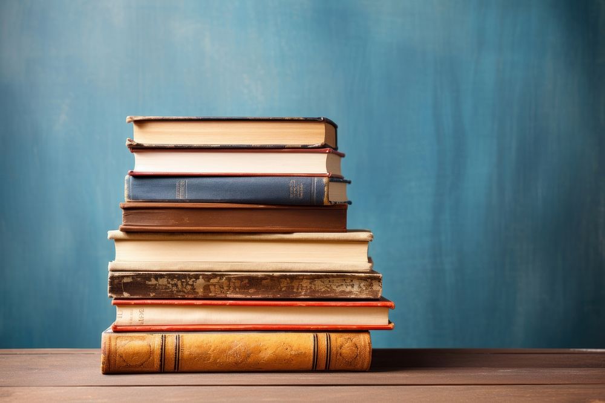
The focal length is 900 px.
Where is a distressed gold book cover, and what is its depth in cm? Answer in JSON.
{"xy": [233, 351], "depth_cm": 72.9}
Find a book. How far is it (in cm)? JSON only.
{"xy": [251, 315], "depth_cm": 74.2}
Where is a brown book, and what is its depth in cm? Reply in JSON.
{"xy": [248, 286], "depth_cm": 74.2}
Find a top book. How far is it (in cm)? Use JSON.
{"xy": [233, 132], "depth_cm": 76.1}
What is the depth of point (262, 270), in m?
0.747
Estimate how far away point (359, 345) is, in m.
0.741
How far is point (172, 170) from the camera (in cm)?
76.0
